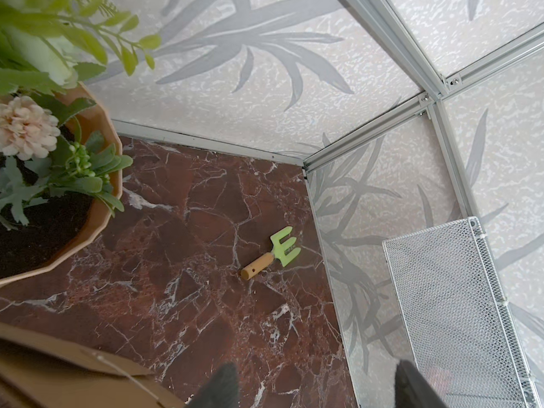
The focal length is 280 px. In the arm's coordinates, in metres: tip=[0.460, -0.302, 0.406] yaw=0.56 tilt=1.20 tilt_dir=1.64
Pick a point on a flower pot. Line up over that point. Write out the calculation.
Flower pot: pixel (94, 118)
Going straight down, the gripper lands at: (47, 379)
Error right in the image ≈ -0.068 m (measured in the arm's xy plane; from this camera angle, the point appears right of the landing spot)
Error up in the image ≈ 0.200 m
Image right, in the arm's axes = (cos(yaw), sin(yaw)) = (cos(0.56), sin(0.56)) = (0.847, 0.531)
Image up, in the arm's axes = (-sin(yaw), cos(yaw)) = (-0.531, 0.847)
Move = error right × image right + error up × image up = -0.068 × (0.847, 0.531) + 0.200 × (-0.531, 0.847) = (-0.164, 0.133) m
Target = tip + move = (0.460, -0.302) + (-0.164, 0.133) = (0.296, -0.169) m
Length of the move = √((-0.164)² + 0.133²) = 0.211 m
Lined up before moving (within 0.02 m)? 0.211 ≥ 0.02, so no
